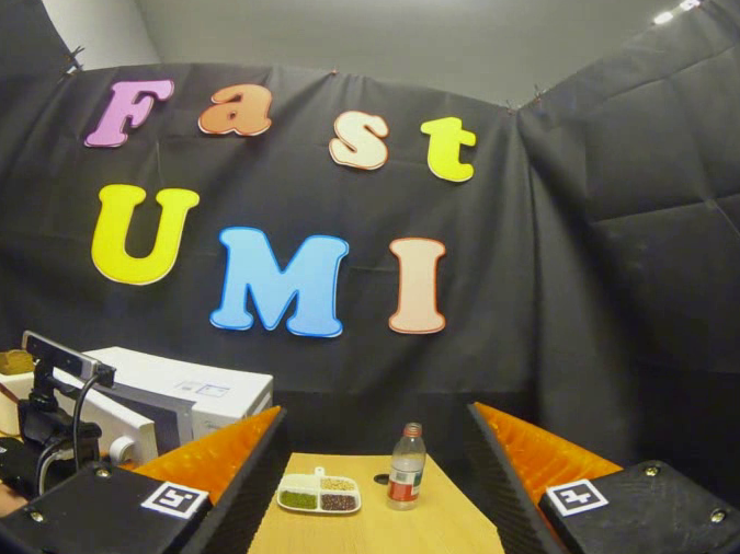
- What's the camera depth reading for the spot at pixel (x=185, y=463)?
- 9.0 cm
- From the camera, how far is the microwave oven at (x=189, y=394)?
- 46.1 cm
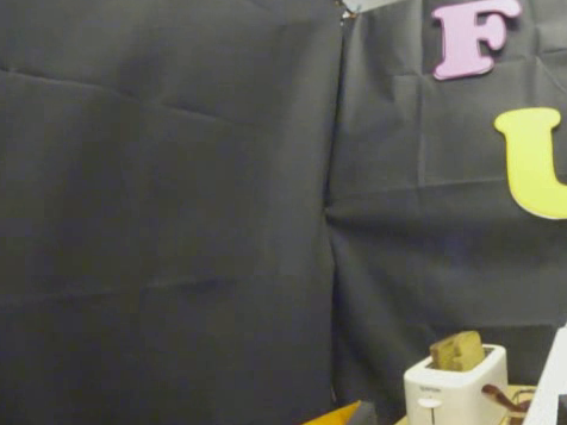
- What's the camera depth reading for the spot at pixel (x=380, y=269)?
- 99.0 cm
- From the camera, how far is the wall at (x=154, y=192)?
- 76.2 cm
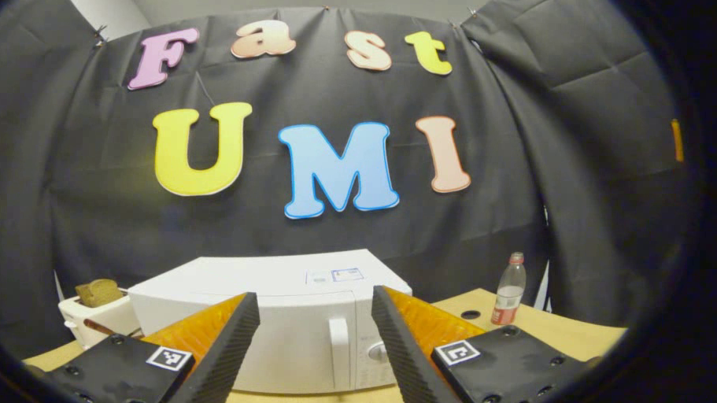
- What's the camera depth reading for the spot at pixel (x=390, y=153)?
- 83.1 cm
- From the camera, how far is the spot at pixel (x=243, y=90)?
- 71.9 cm
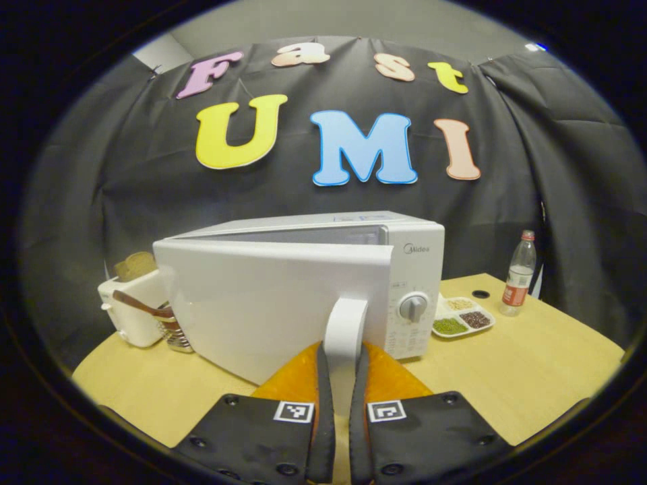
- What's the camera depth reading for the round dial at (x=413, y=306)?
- 27.0 cm
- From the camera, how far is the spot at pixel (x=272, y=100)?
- 60.9 cm
